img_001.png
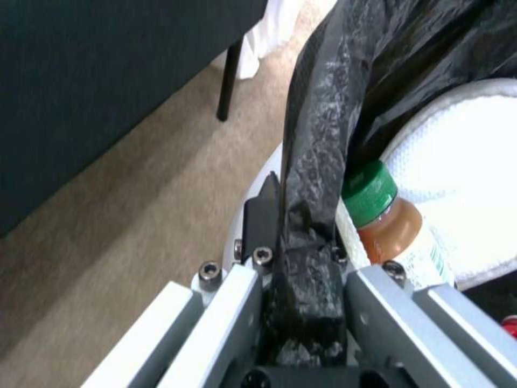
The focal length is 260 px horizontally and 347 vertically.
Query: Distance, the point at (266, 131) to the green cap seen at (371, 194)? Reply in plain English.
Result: It comes to 17.8 inches.
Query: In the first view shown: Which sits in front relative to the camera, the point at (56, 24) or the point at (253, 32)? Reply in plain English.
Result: It looks like the point at (56, 24) is nearer.
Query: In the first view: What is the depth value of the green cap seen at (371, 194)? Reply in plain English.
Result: Its depth is about 6.6 inches.
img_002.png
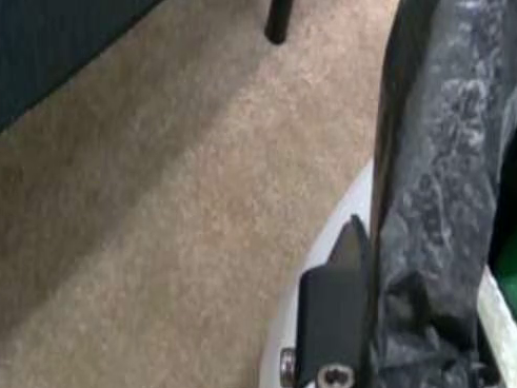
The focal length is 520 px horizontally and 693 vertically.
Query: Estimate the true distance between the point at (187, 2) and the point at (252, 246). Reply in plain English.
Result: It comes to 9.1 inches.
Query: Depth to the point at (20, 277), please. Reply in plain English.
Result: 17.1 inches or so.
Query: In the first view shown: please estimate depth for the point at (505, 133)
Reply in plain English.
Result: About 6.8 inches from the camera.
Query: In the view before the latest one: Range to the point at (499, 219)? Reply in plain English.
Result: Its depth is about 7.2 inches.
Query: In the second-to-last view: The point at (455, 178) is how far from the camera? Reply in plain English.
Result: Roughly 7.5 inches.
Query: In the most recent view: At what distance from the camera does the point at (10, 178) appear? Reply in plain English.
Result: Around 18.4 inches.
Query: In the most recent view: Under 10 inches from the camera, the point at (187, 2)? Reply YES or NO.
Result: NO
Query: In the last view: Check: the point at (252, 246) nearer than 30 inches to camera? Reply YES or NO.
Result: YES
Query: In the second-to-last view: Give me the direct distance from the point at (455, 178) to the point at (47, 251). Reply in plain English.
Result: 19.6 inches
